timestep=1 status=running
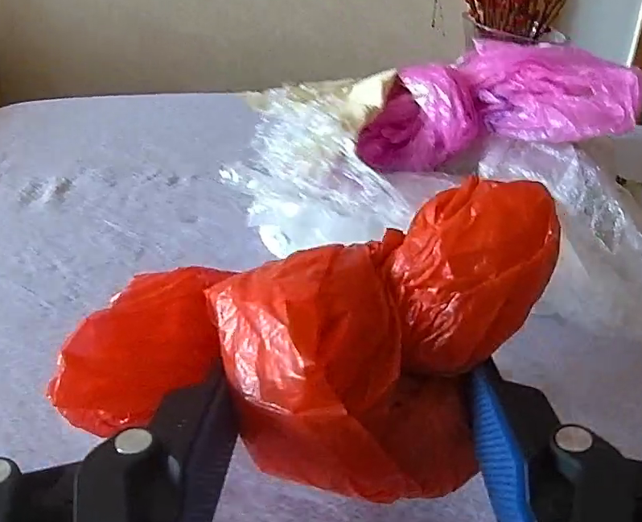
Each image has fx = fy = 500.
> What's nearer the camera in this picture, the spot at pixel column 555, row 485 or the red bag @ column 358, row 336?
Looks like the spot at pixel column 555, row 485.
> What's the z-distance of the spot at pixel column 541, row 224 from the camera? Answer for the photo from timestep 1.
Around 9.9cm.
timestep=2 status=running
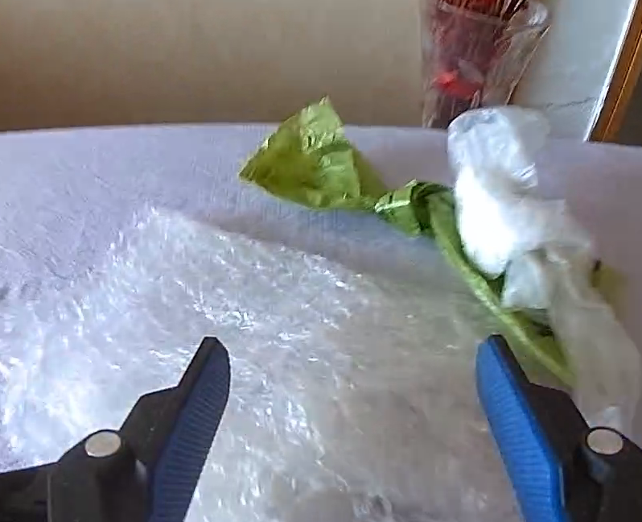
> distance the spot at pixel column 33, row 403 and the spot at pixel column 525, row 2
The distance is about 47.4cm.
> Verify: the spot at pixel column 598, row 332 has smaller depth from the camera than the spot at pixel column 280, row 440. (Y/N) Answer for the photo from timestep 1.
N
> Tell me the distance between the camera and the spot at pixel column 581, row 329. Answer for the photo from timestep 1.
I'd say 19.7cm.
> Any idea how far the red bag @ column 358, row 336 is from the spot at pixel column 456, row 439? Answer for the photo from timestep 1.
Around 3.4cm.
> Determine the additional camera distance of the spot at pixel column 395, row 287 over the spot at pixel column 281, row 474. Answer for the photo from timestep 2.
5.7cm more distance.
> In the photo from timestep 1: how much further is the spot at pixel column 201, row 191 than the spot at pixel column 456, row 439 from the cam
Just about 17.3cm.
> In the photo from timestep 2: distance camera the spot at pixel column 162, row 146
28.6cm.
